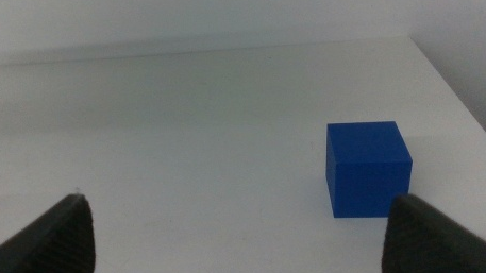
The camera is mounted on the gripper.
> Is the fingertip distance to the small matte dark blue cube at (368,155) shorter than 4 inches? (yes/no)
No
